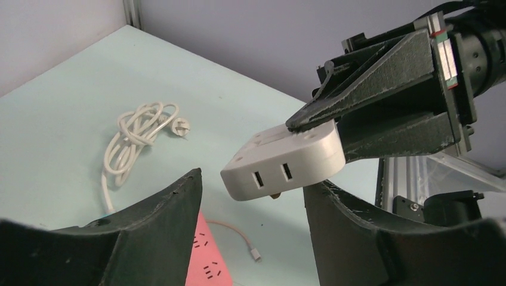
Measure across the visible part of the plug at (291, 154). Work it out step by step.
Actual size ≈ 5.3 cm
Endpoints: (220, 174), (340, 142)
Size in pixels = sqrt((340 - 220)^2 + (174 - 142)^2) = 124 px
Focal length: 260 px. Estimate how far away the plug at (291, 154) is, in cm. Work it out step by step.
Depth = focal length * actual size / size in pixels = 260 * 5.3 / 124 = 11.1 cm
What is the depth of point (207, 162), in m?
0.468
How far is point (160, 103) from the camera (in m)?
0.464
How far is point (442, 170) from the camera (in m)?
0.587
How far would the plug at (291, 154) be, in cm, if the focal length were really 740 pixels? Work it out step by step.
Depth = focal length * actual size / size in pixels = 740 * 5.3 / 124 = 31.6 cm
